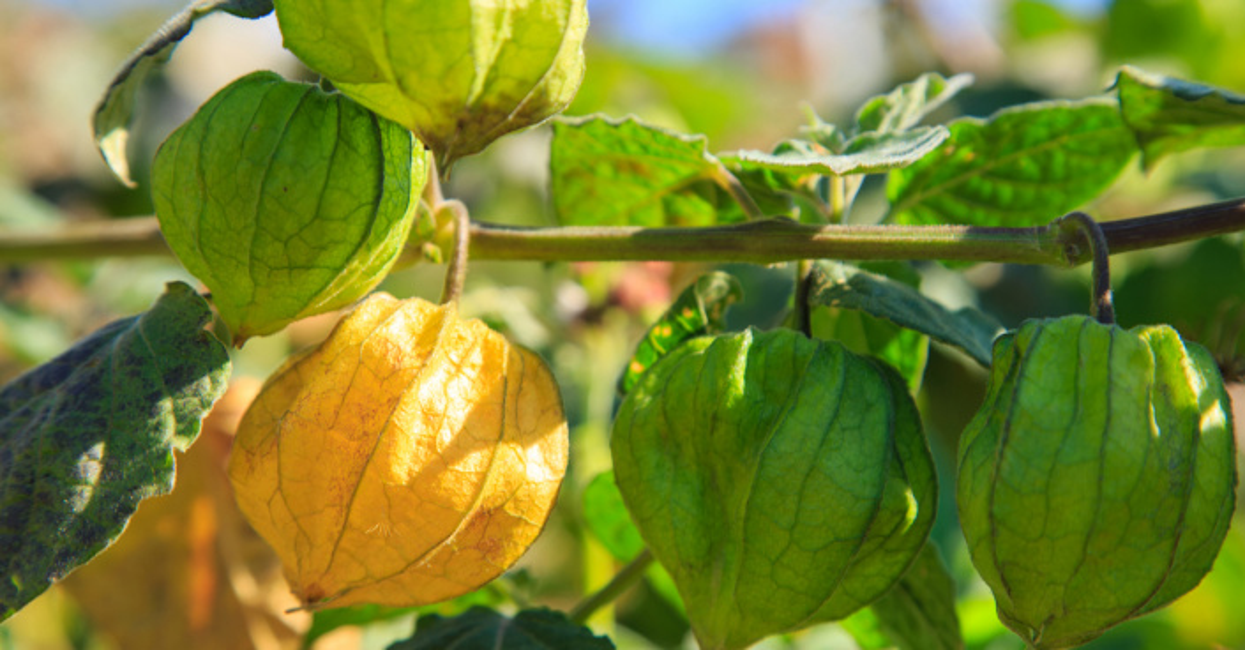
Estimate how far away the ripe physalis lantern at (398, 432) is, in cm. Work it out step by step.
Endpoints: (229, 456), (568, 456)
True size: about 3.4 cm
Size in pixels = 568 - 229 = 339 px
Focal length: about 1960 px
Depth = focal length * true size / size in pixels = 1960 * 3.4 / 339 = 19.7 cm
